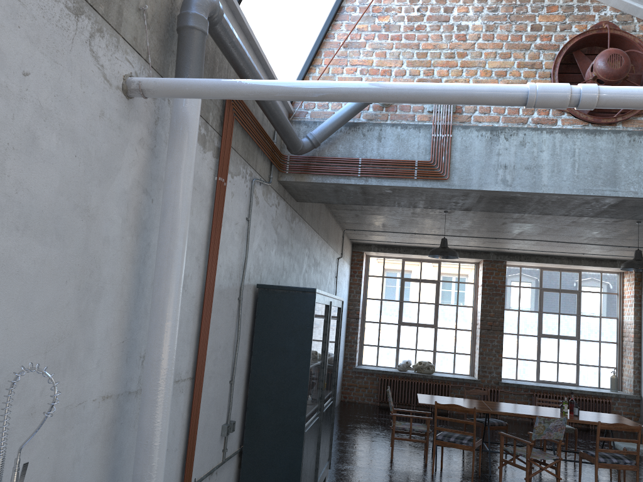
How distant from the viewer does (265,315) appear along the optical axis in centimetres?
517

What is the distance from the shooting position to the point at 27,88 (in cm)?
205

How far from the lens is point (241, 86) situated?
2.62m

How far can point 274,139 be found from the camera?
5.60 metres

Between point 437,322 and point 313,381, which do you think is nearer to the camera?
point 313,381

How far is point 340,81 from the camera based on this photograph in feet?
8.44

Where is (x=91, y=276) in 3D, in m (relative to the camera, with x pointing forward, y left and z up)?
(2.54, 1.05, -0.16)

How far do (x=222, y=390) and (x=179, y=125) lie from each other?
243cm

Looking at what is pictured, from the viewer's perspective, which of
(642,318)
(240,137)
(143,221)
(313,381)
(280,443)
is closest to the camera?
(143,221)

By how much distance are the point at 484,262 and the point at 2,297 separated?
1268cm

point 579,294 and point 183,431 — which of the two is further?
point 579,294

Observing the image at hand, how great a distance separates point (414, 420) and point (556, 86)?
10381 mm

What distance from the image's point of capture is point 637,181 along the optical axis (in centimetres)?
535

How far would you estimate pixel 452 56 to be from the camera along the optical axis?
5.91m

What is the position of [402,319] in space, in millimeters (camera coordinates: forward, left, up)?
(14441, -2092, -2044)

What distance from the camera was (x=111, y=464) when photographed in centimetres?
283

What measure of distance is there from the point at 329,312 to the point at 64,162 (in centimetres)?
422

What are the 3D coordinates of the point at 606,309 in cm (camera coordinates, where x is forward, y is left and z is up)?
(1376, -705, -168)

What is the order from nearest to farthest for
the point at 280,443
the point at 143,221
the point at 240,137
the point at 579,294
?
the point at 143,221
the point at 240,137
the point at 280,443
the point at 579,294

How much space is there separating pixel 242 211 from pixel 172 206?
6.20ft

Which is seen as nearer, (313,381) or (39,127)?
(39,127)

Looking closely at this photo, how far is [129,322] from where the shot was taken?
2913 mm

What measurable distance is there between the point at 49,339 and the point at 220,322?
211cm
